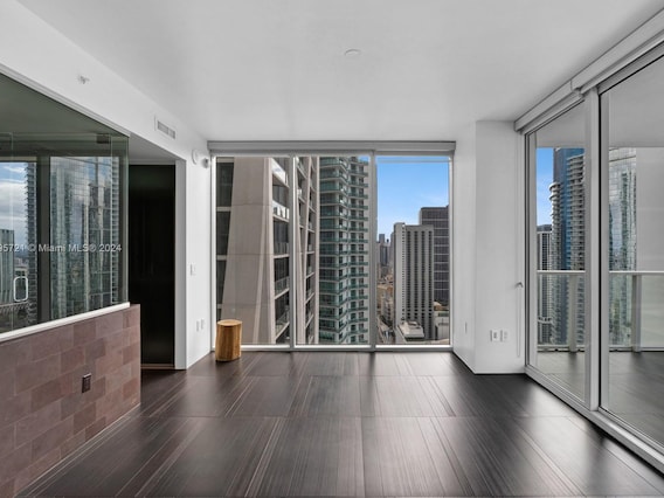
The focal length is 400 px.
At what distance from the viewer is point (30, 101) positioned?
2.50 m

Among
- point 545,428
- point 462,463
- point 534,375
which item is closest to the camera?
point 462,463

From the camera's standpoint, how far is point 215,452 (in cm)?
272

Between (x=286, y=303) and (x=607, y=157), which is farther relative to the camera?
(x=286, y=303)

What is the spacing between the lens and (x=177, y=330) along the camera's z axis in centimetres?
466

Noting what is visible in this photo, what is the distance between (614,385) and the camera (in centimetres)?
295

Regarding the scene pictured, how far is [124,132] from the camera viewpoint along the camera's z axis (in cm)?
350

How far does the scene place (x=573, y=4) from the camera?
2.26m

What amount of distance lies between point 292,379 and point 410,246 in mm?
2363

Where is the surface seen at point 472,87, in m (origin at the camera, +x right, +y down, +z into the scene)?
(1.23, -1.41, 3.49)

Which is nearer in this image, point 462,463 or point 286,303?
point 462,463

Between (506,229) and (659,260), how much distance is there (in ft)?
6.23

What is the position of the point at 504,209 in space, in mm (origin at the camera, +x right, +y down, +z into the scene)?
(1912, -433, 4411)

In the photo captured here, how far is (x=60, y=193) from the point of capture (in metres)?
2.75

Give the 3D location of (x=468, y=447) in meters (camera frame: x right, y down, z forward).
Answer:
(0.94, 1.36, 2.74)

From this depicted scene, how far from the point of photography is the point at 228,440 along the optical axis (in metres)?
2.90

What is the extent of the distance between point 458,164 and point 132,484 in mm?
4573

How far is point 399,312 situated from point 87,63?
4279mm

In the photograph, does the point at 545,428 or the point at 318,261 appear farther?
the point at 318,261

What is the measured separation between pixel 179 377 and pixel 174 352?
0.41 metres

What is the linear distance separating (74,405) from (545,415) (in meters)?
3.53

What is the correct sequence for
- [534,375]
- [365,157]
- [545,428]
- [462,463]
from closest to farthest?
[462,463]
[545,428]
[534,375]
[365,157]

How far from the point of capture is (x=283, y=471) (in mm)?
2481
